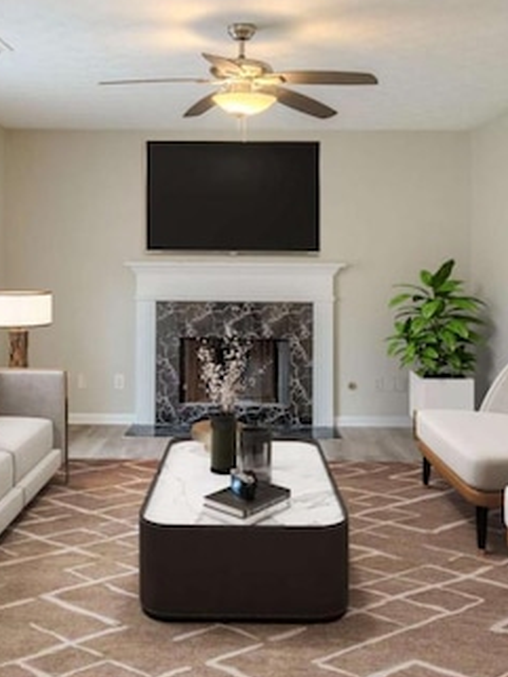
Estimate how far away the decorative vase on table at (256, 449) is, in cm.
345.3
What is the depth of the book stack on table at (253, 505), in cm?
301.4
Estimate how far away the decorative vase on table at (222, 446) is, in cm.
362.1
